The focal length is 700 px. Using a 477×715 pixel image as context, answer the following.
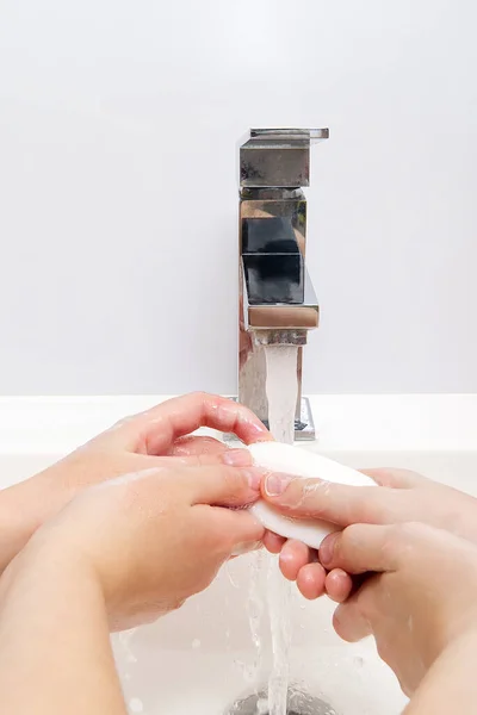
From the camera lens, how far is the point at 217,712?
557 mm

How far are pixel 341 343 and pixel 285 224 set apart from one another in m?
0.18

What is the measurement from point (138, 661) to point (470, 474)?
320 mm

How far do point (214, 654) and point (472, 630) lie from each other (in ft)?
1.07

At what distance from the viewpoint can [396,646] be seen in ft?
1.41

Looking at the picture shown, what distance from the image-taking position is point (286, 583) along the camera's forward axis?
58 centimetres

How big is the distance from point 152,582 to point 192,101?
41cm

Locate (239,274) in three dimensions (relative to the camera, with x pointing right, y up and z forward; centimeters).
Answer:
(0, 7, 60)

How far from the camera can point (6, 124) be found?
0.62 meters

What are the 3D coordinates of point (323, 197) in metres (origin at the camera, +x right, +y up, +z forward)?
(0.08, 0.15, 0.64)

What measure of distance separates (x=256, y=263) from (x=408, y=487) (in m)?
0.20

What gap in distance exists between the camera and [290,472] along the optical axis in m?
0.49

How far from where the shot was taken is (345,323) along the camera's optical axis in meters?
0.68

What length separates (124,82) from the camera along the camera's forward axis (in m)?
0.60

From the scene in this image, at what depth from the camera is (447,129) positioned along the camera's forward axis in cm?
63

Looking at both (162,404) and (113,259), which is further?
(113,259)

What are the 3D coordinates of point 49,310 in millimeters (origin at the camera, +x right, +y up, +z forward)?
(-180, 45, 666)

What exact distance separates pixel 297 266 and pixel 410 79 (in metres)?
0.22

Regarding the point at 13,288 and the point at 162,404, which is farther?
the point at 13,288

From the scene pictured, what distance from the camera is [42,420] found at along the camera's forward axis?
661 mm
